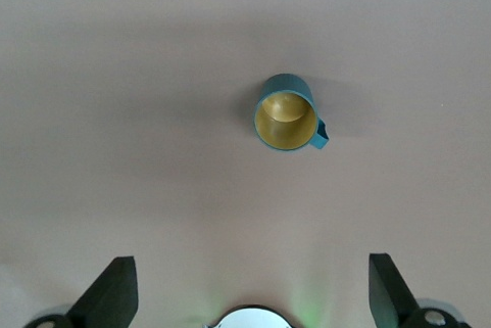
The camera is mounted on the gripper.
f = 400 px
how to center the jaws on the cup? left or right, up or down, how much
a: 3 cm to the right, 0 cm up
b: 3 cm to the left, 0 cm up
a
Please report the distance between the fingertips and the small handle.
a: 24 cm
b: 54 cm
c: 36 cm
c
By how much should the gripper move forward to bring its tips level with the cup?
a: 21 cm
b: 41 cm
b
